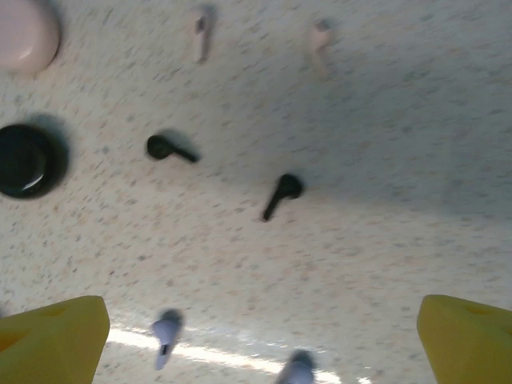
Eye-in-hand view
Treating the image as a 2D array with row 0 at the bottom, is the pink earbuds seen at column 202, row 28 in a lower-numbered row than the black earbuds seen at column 280, row 194?
No
If crop_x is updated from the pink earbuds seen at column 202, row 28's center x to the black earbuds seen at column 280, row 194's center x, does the crop move toward the right or left?
Right
If pixel rows were numbered from the bottom of the photo upward, which of the black earbuds seen at column 280, row 194 or the pink earbuds seen at column 202, row 28 would sit on a lower-numbered row?
The black earbuds
